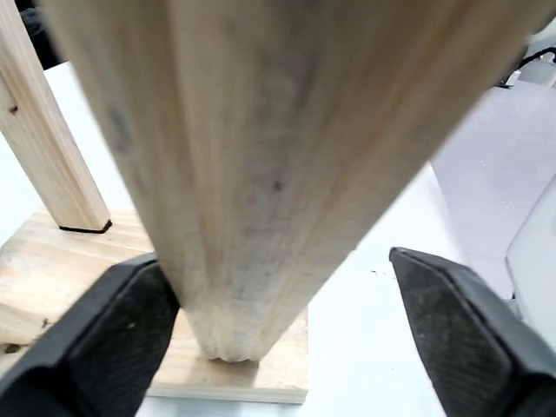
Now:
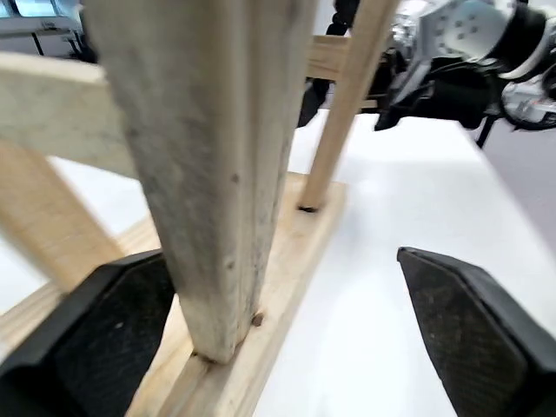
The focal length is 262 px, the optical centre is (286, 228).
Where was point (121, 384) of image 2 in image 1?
on the gripper
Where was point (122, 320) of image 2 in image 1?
on the gripper
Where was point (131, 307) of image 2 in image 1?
on the gripper
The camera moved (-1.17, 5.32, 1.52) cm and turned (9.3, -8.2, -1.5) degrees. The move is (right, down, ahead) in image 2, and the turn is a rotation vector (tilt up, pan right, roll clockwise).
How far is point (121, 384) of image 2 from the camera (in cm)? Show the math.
Same point in image 1: it moves with the camera, so can't triangulate
Estimated depth ≈ 6.3 cm
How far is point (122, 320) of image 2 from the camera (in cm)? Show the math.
Same point in image 1: it moves with the camera, so can't triangulate
Estimated depth ≈ 6.3 cm
